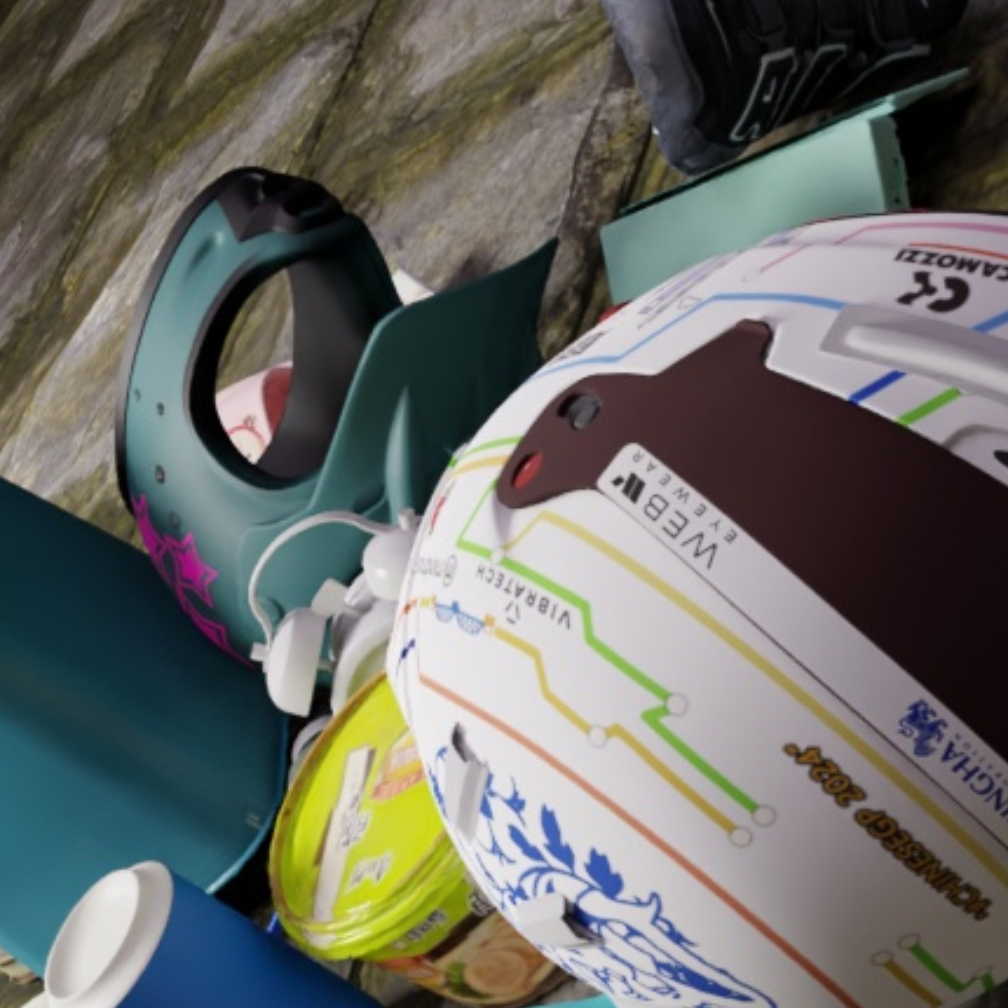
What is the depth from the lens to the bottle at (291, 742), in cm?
112.2
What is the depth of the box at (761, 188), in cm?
105.7
